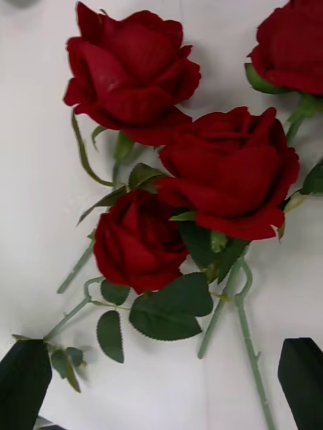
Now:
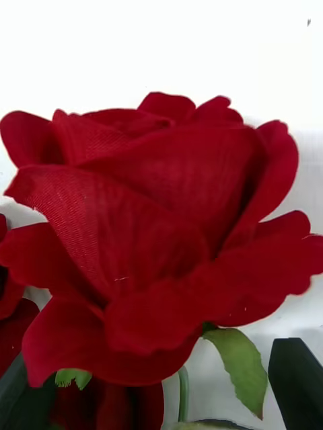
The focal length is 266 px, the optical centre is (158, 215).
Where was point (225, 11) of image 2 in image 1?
out of view
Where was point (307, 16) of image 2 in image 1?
out of view
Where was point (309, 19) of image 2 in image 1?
out of view
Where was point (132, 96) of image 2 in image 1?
out of view
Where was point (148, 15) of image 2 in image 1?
out of view
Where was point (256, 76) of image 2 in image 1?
out of view
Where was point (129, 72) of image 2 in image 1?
out of view
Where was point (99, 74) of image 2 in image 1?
out of view
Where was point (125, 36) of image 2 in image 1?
out of view
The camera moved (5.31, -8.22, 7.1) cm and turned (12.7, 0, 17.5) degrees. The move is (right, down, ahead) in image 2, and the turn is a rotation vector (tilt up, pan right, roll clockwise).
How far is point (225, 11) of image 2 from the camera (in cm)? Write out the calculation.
In image 1: out of view, so can't triangulate
Depth ≈ 9.5 cm
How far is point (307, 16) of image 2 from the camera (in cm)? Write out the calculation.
In image 1: out of view, so can't triangulate
Depth ≈ 8.7 cm
